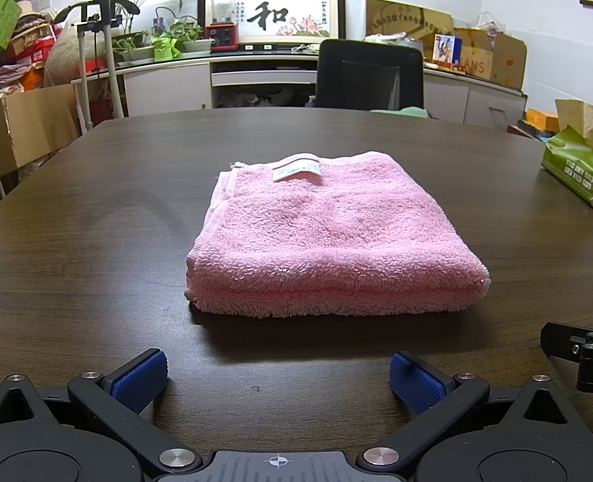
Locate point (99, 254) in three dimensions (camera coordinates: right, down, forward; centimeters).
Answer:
(-14.2, 0.7, 22.2)

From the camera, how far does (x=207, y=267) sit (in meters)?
0.161

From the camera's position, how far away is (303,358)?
0.158 meters

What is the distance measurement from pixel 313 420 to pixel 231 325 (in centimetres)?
6.7

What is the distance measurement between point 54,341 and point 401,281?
0.630ft

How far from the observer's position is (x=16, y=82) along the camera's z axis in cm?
132.2

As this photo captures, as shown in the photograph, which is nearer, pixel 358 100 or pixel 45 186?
pixel 45 186

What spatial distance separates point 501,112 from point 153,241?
1968 millimetres

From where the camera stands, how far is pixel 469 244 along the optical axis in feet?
0.823

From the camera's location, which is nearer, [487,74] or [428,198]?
[428,198]

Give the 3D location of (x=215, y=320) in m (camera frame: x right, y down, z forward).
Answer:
(-0.043, 0.041, 0.176)

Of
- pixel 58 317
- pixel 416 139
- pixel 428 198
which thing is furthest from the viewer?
pixel 416 139

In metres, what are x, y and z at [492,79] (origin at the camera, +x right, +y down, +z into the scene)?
(1.092, -0.921, 1.553)

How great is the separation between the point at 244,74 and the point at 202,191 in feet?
4.476

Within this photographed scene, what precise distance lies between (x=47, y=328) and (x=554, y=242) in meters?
0.413

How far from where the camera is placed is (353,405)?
0.137m

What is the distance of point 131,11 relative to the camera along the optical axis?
1.159 m

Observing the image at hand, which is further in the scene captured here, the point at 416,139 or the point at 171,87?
the point at 171,87

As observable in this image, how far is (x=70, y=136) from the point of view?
1.436 meters

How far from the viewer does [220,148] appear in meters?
0.410

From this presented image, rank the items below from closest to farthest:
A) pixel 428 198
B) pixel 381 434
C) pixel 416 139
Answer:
pixel 381 434, pixel 428 198, pixel 416 139

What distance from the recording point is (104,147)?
43.7 cm

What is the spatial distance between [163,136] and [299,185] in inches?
11.85
